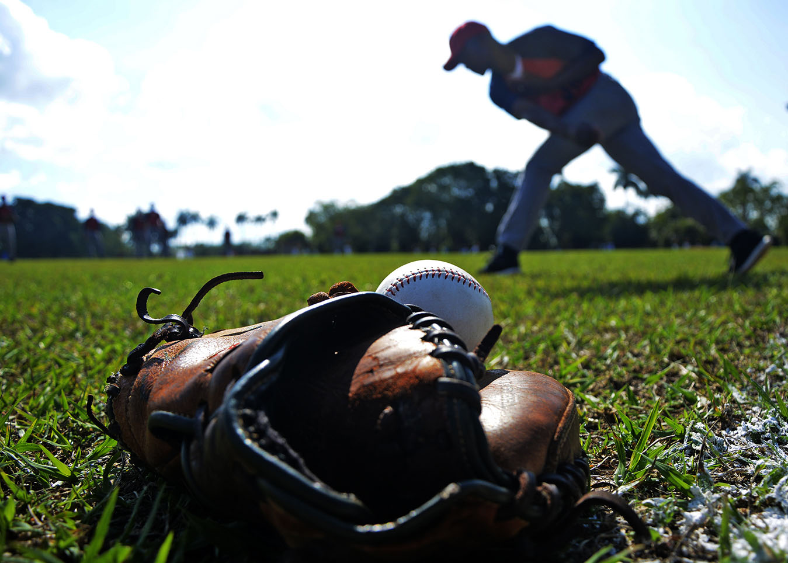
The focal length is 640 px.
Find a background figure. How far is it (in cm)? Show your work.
Location: (576, 125)
Opposite edges: (455, 31), (746, 269)
Span in pixels = sqrt((746 - 455)^2 + (269 - 31)^2) = 376 px
Actual span ≈ 169.0 cm
Distance from the camera = focal length * actual span / span in pixels = 640 * 169.0 / 376 = 287.7 cm
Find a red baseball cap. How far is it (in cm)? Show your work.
Location: (462, 40)
Opposite edges: (444, 69), (476, 21)
Span in pixels = sqrt((476 - 444)^2 + (69 - 21)^2) = 58 px
Actual span ≈ 26.4 cm
Distance from the camera = focal length * actual span / span in pixels = 640 * 26.4 / 58 = 291.3 cm
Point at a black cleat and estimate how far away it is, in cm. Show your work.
Location: (747, 250)
Opposite edges: (731, 273), (760, 233)
Span in pixels = sqrt((760 - 731)^2 + (273 - 233)^2) = 49 px
Actual span ≈ 21.5 cm
Distance from the camera = focal length * actual span / span in pixels = 640 * 21.5 / 49 = 280.8 cm
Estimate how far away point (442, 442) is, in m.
1.004
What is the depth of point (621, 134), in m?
2.865
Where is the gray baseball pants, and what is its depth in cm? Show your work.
Location: (622, 151)
Opposite edges: (528, 163), (743, 224)
Span in pixels = sqrt((743 - 528)^2 + (224 - 163)^2) = 223 px
Actual span ≈ 99.9 cm
Distance from the camera = focal length * actual span / span in pixels = 640 * 99.9 / 223 = 286.7 cm
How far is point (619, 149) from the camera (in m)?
2.876
